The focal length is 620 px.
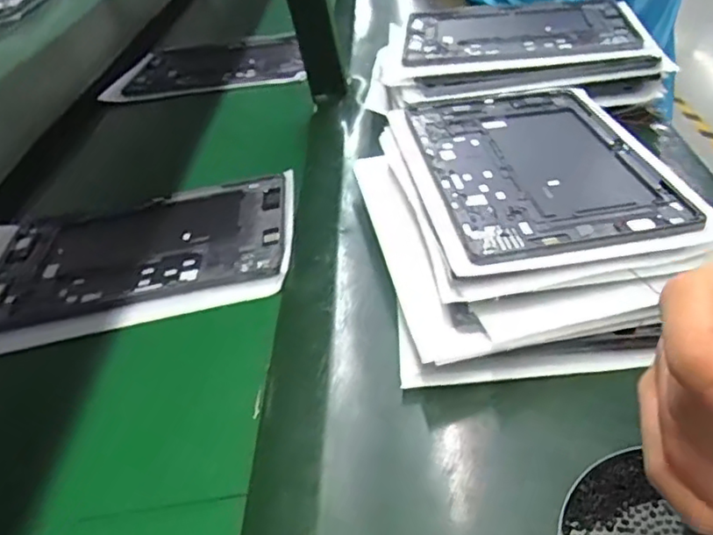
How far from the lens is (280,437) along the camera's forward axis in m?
0.391

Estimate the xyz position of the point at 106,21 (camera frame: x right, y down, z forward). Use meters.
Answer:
(-0.702, -0.707, 2.003)

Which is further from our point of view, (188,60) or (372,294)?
(188,60)

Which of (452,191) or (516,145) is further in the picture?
(516,145)

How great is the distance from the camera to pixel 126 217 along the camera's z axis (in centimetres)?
65.6

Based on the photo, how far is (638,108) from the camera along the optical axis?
613 millimetres

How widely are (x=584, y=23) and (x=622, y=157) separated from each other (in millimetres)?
281

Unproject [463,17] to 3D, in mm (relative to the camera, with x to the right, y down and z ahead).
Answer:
(130, -294, 741)

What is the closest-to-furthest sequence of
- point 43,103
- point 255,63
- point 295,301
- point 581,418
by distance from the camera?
point 581,418, point 295,301, point 255,63, point 43,103

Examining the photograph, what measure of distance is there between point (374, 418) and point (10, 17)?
1300 mm

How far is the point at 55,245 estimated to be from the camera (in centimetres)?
62.4

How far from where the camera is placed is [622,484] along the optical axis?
0.301m

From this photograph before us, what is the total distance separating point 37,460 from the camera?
747 mm

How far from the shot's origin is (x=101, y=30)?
1993 millimetres

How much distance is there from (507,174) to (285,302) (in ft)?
0.658

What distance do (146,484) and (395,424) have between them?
14.8cm

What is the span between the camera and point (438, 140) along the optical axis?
1.754 ft

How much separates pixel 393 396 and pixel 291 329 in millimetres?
119

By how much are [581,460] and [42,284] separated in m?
0.471

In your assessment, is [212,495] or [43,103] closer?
[212,495]

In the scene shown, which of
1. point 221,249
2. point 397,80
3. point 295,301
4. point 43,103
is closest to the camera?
point 295,301

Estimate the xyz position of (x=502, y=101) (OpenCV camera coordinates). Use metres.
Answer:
(0.142, -0.159, 0.587)

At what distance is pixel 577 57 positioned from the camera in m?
0.619
